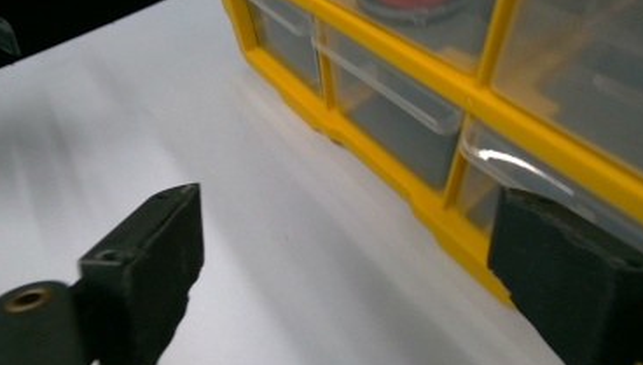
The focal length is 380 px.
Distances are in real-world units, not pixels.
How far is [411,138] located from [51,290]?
213 mm

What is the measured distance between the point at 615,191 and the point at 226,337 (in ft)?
0.693

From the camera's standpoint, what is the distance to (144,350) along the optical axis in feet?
0.224

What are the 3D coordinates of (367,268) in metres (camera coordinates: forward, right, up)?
(0.251, 0.030, -0.056)

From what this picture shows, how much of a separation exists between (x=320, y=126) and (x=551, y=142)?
0.191 metres

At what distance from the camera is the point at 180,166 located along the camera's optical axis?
0.322 meters

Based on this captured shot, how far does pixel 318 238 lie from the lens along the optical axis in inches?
10.55

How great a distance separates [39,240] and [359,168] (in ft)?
0.856

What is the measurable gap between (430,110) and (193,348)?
0.648 feet

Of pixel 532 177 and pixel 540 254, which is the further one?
pixel 532 177

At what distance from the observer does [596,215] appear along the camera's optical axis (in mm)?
145

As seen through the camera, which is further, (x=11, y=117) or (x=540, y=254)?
(x=11, y=117)

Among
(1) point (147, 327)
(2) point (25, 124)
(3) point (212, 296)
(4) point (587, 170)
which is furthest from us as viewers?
(2) point (25, 124)

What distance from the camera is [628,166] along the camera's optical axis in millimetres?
131

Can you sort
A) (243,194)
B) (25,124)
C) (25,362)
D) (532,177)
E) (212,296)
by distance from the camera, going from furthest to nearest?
(25,124) > (243,194) > (212,296) > (532,177) > (25,362)

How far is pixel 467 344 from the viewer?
8.58 inches

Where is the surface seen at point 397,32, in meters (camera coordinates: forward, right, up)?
(0.190, 0.038, 0.076)

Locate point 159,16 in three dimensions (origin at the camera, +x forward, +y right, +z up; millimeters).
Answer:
(484, -211, 217)

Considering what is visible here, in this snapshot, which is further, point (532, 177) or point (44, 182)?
point (44, 182)

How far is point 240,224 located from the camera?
28.2 cm

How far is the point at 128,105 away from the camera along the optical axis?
38.2cm

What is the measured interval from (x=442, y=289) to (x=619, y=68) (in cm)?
15.7

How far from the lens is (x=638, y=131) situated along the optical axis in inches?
4.83
